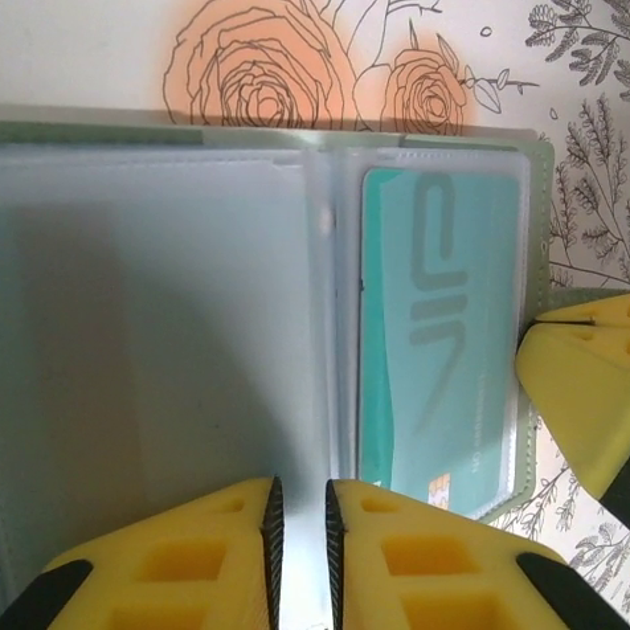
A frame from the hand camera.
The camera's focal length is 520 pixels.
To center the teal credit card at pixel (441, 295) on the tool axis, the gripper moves 0.031 m right and 0.025 m up.
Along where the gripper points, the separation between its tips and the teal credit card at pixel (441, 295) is 0.037 m.
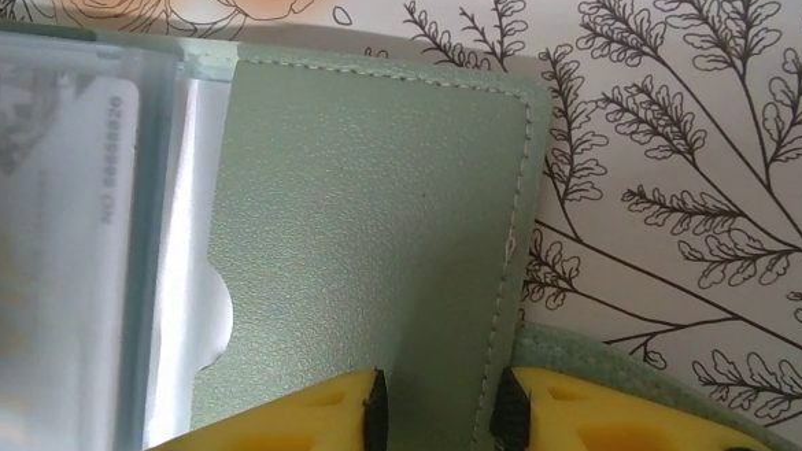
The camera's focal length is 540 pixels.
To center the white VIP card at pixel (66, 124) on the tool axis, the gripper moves 0.079 m left and 0.037 m up.
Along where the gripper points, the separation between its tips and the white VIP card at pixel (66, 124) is 0.038 m.
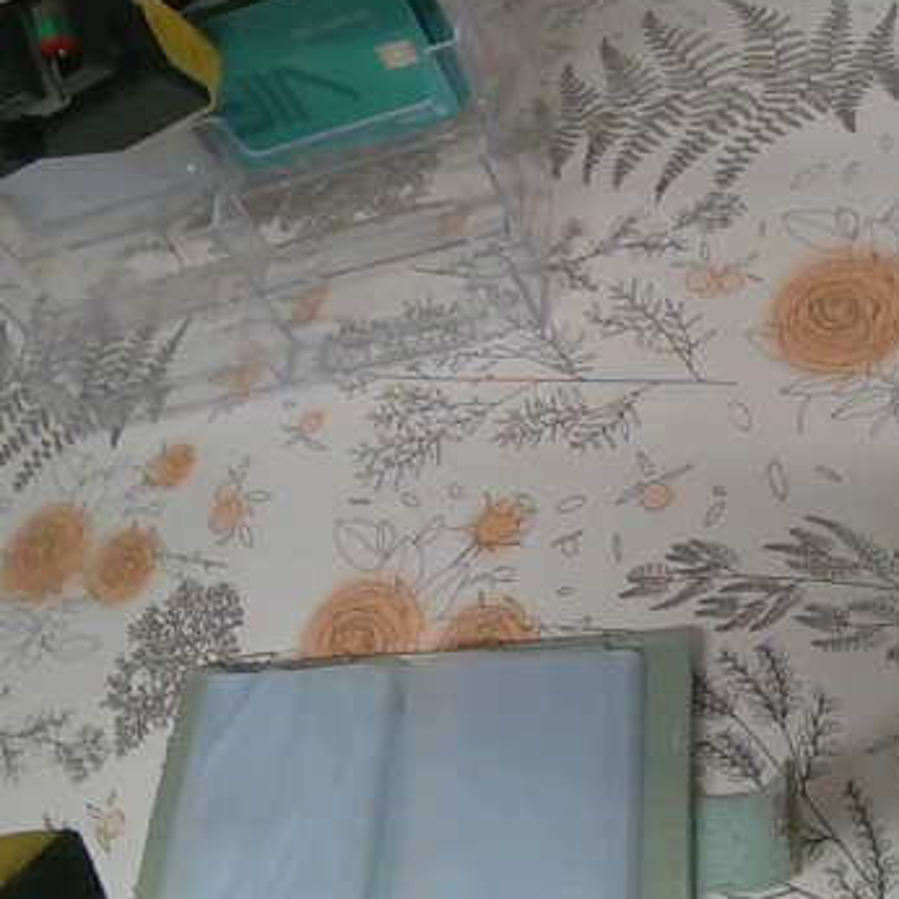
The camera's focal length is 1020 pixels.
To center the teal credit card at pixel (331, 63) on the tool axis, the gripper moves 0.079 m left and 0.058 m up.
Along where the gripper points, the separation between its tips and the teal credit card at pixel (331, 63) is 0.268 m.
